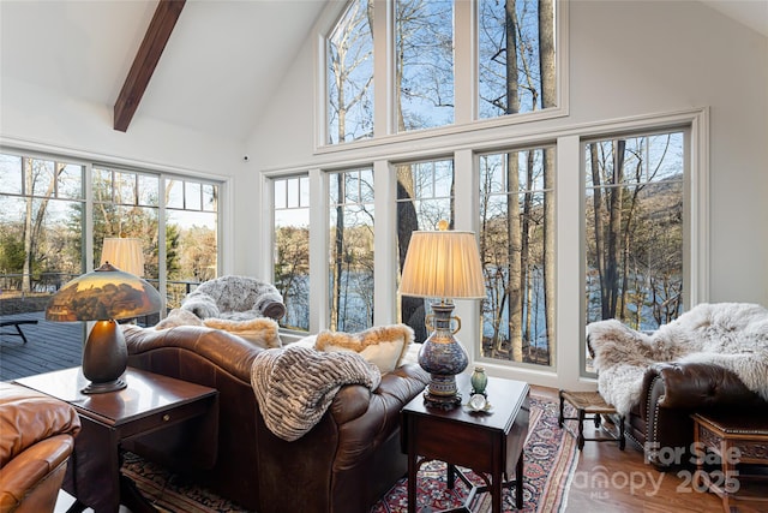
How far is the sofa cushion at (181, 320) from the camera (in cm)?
242.4
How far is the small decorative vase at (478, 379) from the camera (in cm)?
178.6
